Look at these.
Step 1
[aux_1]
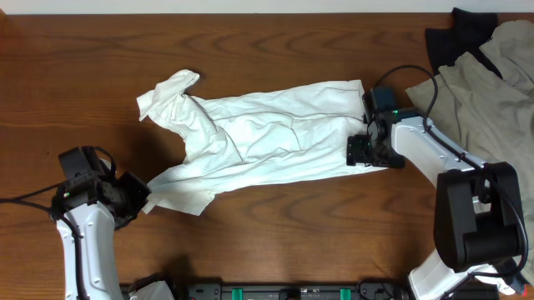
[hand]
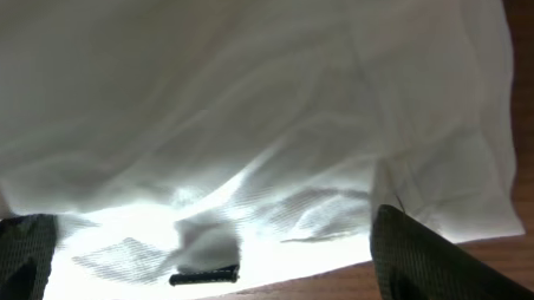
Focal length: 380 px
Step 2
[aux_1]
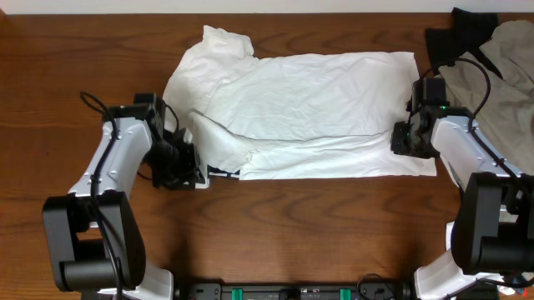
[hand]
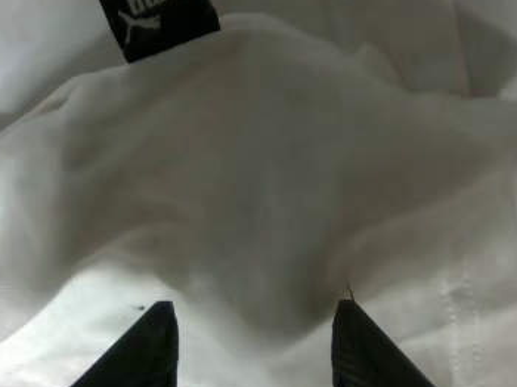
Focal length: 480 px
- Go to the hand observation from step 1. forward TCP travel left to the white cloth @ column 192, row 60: 1 centimeter
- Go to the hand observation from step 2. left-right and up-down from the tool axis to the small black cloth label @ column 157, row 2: Left by 2 centimeters, then up by 6 centimeters
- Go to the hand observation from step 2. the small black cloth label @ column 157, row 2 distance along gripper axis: 3 centimeters
